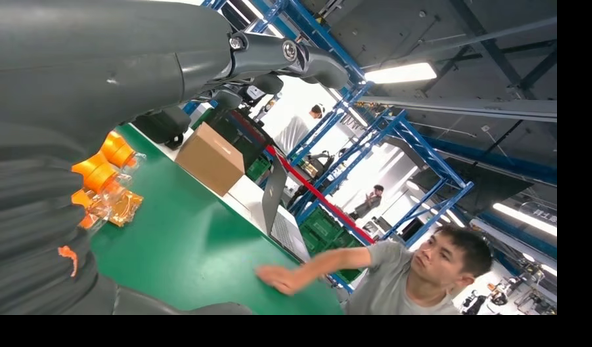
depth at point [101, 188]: 465 mm
